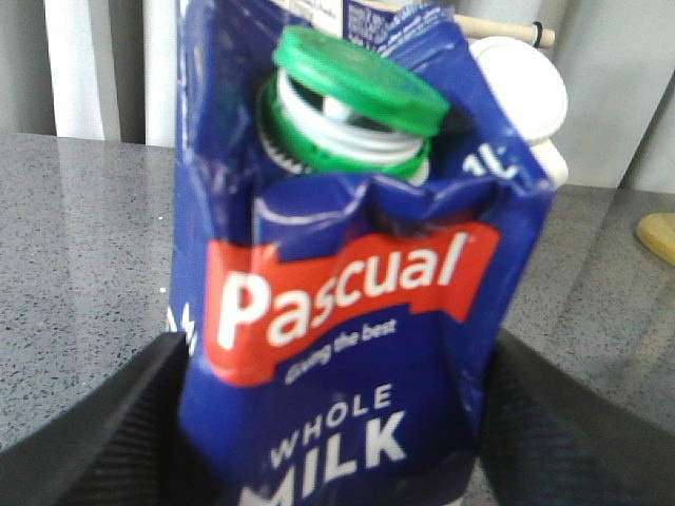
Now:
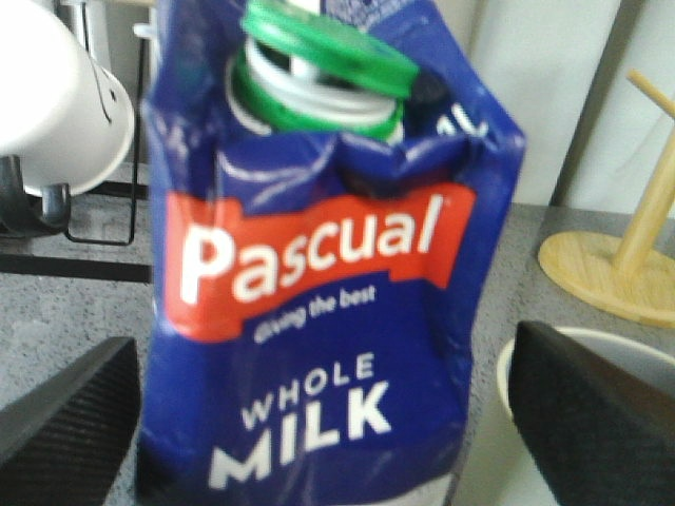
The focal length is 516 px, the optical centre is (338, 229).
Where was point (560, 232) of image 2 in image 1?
[638, 212]
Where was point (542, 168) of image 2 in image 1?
[618, 154]
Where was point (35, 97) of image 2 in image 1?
hidden
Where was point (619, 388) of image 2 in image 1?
on the gripper
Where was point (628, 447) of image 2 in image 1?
on the gripper
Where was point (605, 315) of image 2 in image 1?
out of view
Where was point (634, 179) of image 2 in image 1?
out of view
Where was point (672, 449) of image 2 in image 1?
on the gripper
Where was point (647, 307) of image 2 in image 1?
out of view
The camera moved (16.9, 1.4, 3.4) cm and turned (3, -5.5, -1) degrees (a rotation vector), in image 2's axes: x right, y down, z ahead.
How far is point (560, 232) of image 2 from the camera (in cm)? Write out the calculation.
Same point in image 1: (638, 212)
Lens distortion: small
With the camera's turn undone = (638, 212) rotated by (-3, 5.5, 1) degrees = (708, 245)
Disparity in x = 708 - 560 = 148 px
Pixels from centre = 708 - 338 = 370 px
Depth = (focal length * move right - pixels from centre * move ahead) / disparity = (516 * 16.9 - 370 * 3.4) / 148 = (8720.4 - 1258) / 148 = 7462.4 / 148 = 50.4 cm
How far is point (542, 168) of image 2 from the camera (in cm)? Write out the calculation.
Same point in image 1: (618, 154)
Lens distortion: small
With the camera's turn undone = (618, 154) rotated by (-3, 5.5, 1) degrees = (685, 183)
Disparity in x = 685 - 542 = 143 px
Pixels from centre = 685 - 338 = 347 px
Depth = (focal length * move right - pixels from centre * move ahead) / disparity = (516 * 16.9 - 347 * 3.4) / 143 = (8720.4 - 1179.8) / 143 = 7540.6 / 143 = 52.7 cm
